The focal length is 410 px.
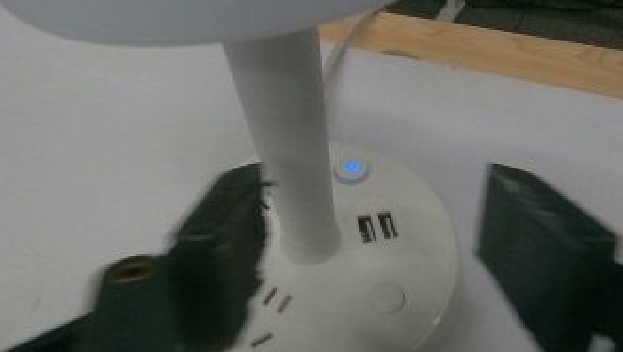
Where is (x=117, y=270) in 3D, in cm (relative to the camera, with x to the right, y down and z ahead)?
(-3.2, 1.6, 6.9)

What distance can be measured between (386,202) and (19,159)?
0.226 metres

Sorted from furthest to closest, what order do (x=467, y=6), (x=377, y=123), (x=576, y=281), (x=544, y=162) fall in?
(x=467, y=6) → (x=377, y=123) → (x=544, y=162) → (x=576, y=281)

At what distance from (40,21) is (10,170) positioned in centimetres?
23.1

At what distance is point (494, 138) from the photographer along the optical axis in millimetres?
232

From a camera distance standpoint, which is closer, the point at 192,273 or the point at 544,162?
the point at 192,273

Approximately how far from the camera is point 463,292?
173 mm

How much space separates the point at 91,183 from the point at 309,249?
0.499 feet

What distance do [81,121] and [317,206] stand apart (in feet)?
0.699

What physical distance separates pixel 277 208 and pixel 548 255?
8.7cm

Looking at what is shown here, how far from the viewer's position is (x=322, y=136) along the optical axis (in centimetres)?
11.6

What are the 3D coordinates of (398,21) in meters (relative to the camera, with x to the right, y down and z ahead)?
(0.078, -0.139, 0.362)

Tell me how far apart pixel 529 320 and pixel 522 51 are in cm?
29.7

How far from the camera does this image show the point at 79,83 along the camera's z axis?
0.306 meters

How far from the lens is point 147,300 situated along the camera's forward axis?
62 mm

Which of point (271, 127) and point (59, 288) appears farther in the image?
point (59, 288)

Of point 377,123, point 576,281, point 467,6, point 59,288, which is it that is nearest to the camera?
point 576,281

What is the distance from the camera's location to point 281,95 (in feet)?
0.322

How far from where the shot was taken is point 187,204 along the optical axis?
0.721 feet

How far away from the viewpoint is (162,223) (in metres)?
0.213

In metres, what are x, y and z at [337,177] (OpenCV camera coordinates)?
(0.012, 0.001, 0.183)

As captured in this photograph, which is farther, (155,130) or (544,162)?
(155,130)

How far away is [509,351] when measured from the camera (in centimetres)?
15.5
